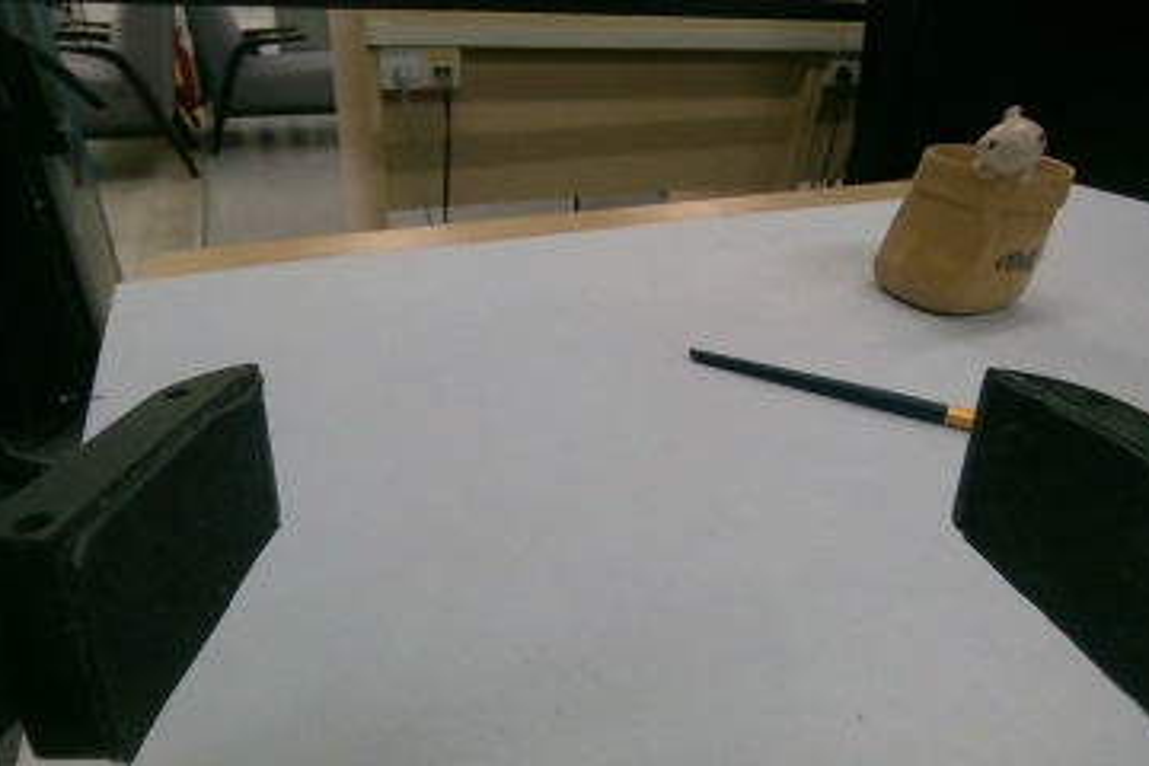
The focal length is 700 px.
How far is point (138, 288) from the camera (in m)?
0.363
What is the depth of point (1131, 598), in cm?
7.2
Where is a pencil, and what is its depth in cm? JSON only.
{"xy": [917, 406], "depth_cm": 28.7}
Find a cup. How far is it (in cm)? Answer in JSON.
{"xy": [962, 247], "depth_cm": 36.1}
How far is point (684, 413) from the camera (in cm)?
28.5
